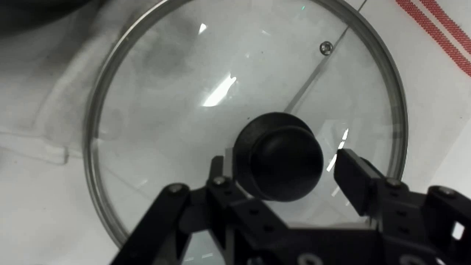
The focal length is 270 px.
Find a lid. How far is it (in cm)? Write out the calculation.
Position in the image: (216, 63)
Edge pixels: (85, 127), (403, 97)
Apparent size = √((403 − 85)² + (127 − 97)²) = 319 px
Physical size ≈ 25.5 cm
Distance = focal length × physical size / apparent size = 270 × 25.5 / 319 = 21.6 cm
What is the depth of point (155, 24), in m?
0.195
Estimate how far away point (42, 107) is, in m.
0.190
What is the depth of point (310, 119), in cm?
22.3
